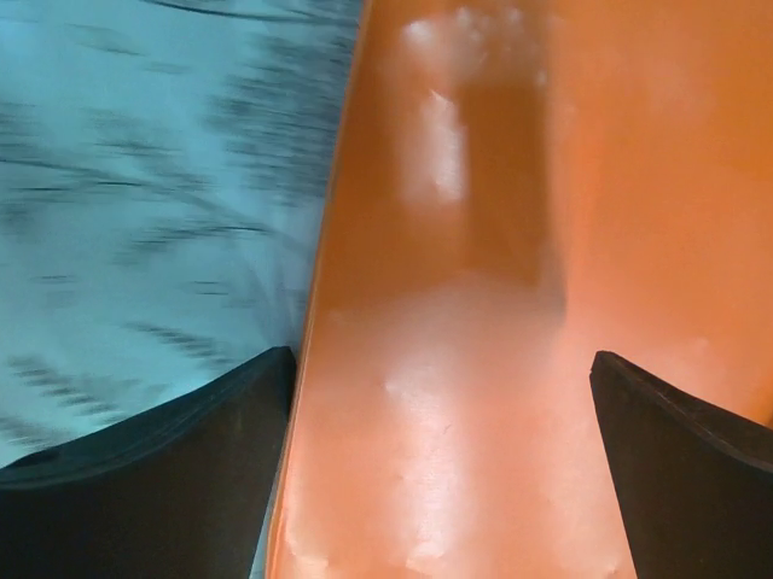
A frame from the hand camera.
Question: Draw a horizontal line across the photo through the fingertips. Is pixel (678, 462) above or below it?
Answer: below

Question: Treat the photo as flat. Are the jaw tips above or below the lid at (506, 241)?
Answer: below

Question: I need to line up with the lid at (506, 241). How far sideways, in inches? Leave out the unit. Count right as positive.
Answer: +0.7

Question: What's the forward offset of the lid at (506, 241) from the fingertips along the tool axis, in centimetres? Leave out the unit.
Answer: 2.7

